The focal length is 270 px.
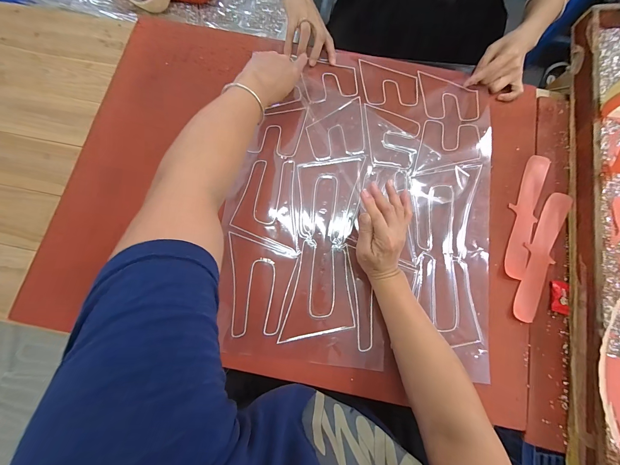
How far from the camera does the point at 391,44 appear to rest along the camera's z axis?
2.142 feet

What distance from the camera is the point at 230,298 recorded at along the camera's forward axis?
42.4cm

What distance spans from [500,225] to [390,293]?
23.6 cm

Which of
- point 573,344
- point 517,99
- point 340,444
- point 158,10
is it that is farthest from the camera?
point 158,10

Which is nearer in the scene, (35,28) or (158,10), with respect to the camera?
(35,28)

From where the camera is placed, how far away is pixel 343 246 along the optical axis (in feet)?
1.46

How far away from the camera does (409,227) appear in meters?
0.45

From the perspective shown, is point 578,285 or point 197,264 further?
point 578,285

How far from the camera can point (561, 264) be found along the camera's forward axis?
17.55 inches

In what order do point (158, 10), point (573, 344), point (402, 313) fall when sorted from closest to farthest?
point (402, 313) → point (573, 344) → point (158, 10)

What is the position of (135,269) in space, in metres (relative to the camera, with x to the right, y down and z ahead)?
(-0.122, 0.026, 0.189)

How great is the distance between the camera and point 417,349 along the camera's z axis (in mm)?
347

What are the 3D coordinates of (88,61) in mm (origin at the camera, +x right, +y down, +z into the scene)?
(-422, -327, 515)

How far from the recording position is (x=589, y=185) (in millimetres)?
442

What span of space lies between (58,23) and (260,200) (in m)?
0.56

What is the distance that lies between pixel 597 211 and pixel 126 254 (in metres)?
0.63

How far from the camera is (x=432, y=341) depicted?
1.119 ft

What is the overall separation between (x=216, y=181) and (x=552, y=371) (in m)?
0.55

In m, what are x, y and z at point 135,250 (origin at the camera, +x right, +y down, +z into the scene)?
(-0.129, 0.013, 0.200)

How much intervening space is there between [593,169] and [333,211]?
0.43 metres

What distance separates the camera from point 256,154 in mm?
474

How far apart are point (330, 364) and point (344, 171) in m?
0.32
